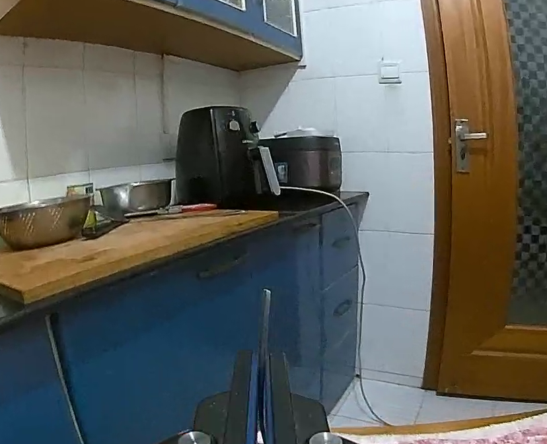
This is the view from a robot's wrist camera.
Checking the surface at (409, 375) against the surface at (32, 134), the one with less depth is the surface at (32, 134).
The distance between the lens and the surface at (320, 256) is 119.3 centimeters.
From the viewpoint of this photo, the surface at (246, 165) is 114.3 centimeters away.
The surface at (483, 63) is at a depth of 118.8 centimeters.
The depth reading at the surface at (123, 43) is 108.9 centimeters.
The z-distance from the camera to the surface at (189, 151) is 113.5 centimeters.
